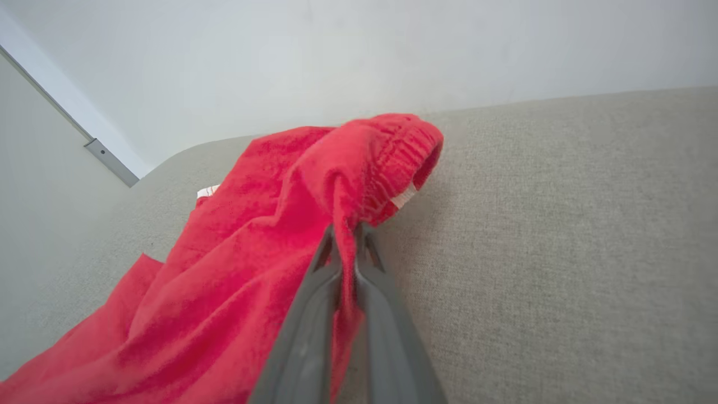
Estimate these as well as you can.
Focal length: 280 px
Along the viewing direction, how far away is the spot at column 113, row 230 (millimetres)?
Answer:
Approx. 319 millimetres.
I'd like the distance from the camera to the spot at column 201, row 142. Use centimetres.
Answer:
Approx. 72.1 centimetres.
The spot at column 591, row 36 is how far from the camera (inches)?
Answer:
Approx. 11.8 inches.
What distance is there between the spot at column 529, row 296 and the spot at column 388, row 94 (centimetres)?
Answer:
Approx. 38.5 centimetres.
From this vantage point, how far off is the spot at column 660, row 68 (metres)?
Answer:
Approx. 0.291 metres.
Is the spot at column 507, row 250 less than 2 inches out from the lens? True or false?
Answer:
False.
